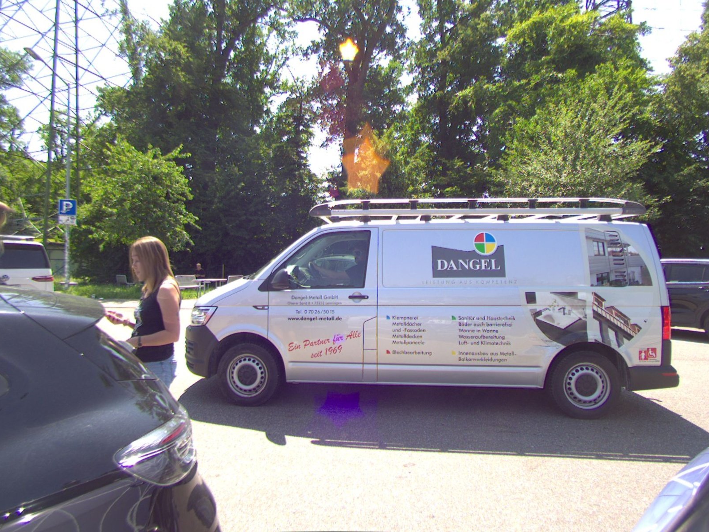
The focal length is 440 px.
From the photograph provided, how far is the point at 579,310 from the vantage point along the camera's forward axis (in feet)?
14.4

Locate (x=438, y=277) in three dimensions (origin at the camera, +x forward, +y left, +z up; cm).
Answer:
(451, -84, -11)

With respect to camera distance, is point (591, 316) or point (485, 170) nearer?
point (591, 316)

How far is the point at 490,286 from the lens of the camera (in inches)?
173

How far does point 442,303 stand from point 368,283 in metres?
0.75

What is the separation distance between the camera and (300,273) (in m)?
4.59

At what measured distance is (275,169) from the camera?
26520mm

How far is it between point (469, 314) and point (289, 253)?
193 centimetres

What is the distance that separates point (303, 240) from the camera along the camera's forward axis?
4.59 m

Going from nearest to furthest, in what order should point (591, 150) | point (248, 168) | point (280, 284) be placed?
point (280, 284), point (591, 150), point (248, 168)

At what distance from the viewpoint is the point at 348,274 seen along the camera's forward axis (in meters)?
4.81

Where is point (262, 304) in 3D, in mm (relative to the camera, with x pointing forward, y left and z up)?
(4435, 939, -374)

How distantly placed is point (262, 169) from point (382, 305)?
2733cm

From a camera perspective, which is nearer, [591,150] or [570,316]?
[570,316]

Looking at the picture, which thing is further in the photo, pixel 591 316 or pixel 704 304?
pixel 704 304

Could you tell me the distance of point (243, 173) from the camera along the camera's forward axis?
99.0 feet

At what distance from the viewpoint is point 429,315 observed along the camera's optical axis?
4.43 metres

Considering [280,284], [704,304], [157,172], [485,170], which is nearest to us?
[280,284]

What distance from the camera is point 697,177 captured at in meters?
21.1

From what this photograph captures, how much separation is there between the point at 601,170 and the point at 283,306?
1736 centimetres

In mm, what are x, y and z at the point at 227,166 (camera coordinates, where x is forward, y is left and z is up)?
(26742, 7848, 5903)

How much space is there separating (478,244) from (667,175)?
68.8 feet

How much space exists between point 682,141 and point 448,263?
22.6 m
